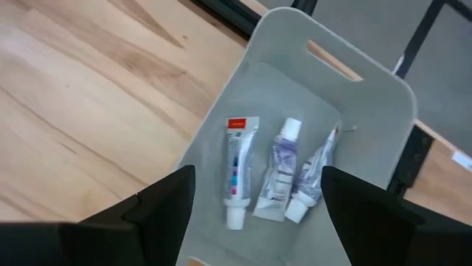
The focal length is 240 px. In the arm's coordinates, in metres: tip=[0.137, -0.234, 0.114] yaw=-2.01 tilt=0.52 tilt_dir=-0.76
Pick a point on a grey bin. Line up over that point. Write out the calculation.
Grey bin: at (295, 44)
Spot straight below the gripper: (225, 170)
Error right in the image ≈ 0.053 m
Error up in the image ≈ 0.106 m
Image right, in the arm's axes = (cos(yaw), sin(yaw)) = (cos(-2.01), sin(-2.01)) = (-0.425, -0.905)
Image up, in the arm's axes = (-sin(yaw), cos(yaw)) = (0.905, -0.425)
Move = error right × image right + error up × image up = 0.053 × (-0.425, -0.905) + 0.106 × (0.905, -0.425) = (0.073, -0.093) m
Target = tip + move = (0.137, -0.234) + (0.073, -0.093) = (0.210, -0.327) m
Length of the move = √(0.073² + (-0.093)²) = 0.118 m
Lined up before the move (within 0.02 m)? 0.118 ≥ 0.02, so no
